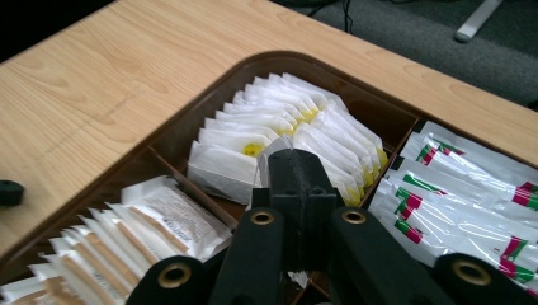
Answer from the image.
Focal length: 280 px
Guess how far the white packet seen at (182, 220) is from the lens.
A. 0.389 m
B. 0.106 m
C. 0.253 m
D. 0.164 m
D
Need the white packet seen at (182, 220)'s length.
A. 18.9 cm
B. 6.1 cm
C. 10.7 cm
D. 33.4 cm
B
